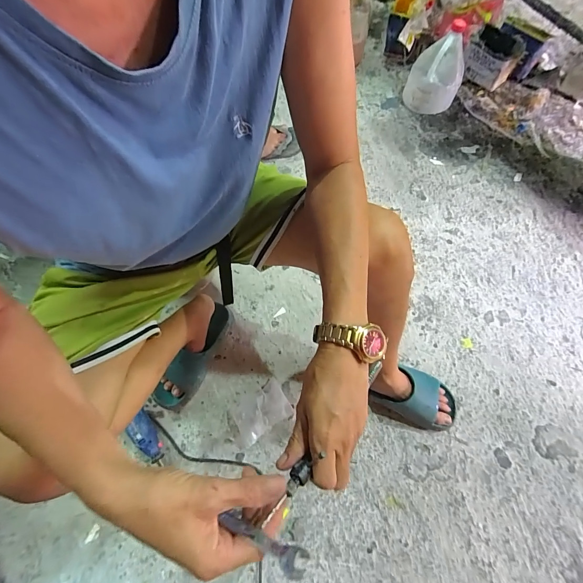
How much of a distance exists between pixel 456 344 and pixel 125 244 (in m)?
0.782

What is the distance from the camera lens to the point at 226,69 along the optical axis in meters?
0.261

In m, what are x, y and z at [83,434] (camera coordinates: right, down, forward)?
(-0.167, 0.115, 0.253)

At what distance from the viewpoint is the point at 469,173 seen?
100.5 centimetres

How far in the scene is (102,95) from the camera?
0.666 ft

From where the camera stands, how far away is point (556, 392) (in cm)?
75.4

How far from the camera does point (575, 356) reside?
0.790 metres

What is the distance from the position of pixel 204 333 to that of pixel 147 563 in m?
0.461

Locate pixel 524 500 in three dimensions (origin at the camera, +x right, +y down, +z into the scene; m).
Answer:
(0.503, 0.453, 0.663)

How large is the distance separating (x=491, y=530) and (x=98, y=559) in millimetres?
801

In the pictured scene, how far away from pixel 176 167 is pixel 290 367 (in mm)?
574

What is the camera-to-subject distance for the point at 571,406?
2.423 feet

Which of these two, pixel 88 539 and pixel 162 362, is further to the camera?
pixel 88 539

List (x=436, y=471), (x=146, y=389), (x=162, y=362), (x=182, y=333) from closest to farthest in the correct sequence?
(x=146, y=389) < (x=162, y=362) < (x=182, y=333) < (x=436, y=471)

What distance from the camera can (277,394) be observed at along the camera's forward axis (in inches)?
28.48

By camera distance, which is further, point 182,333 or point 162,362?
point 182,333

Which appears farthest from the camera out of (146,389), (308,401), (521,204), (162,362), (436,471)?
(521,204)

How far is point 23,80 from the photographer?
0.566 ft

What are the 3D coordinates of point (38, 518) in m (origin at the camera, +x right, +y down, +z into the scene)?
(-0.506, 0.455, 0.630)

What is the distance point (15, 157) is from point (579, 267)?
3.960ft

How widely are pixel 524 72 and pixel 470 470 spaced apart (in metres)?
1.332

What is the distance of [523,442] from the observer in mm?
710

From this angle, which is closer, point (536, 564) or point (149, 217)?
point (149, 217)
